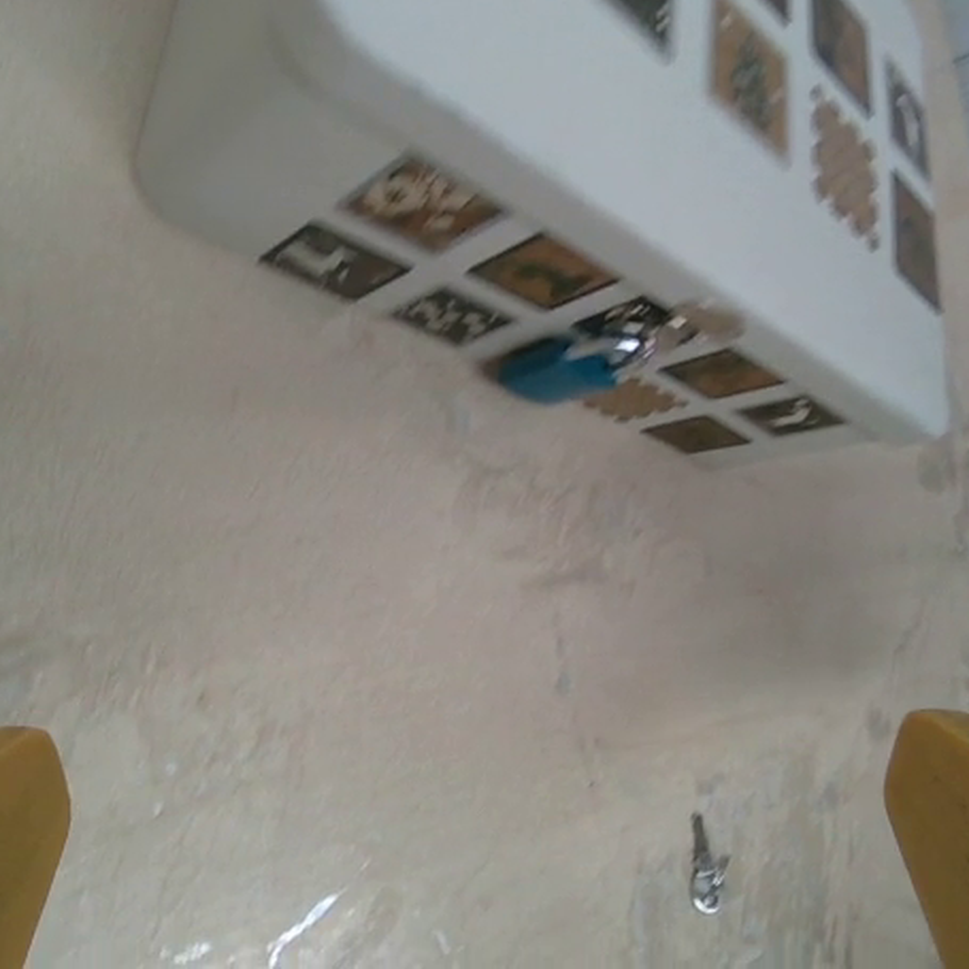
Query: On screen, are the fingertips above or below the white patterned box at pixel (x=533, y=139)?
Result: Below.
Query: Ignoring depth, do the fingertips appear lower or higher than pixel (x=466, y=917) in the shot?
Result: Higher.
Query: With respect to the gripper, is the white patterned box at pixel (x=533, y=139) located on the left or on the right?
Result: Right.
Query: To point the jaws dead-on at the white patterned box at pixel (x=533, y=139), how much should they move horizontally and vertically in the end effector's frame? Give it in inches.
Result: Right 0.5 inches and up 2.2 inches.
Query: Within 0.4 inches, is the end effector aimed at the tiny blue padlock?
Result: No.
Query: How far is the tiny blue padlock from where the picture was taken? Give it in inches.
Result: ~9.0 inches.
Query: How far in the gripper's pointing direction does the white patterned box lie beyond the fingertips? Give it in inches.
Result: ~3.7 inches.
